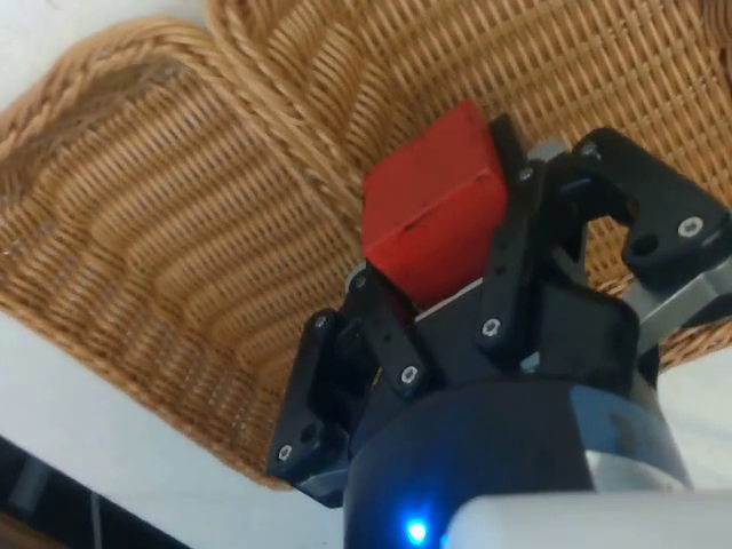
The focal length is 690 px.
Does the point at (312, 309) appear closer to the camera than the point at (137, 460) in this picture? (Y/N) Y
depth of the point at (269, 248)
Tell me briefly. The point at (269, 248) sits about 0.398 m away.
Give the depth of the point at (200, 34) relative to the camera. Tell me briefly. 0.264 m from the camera.
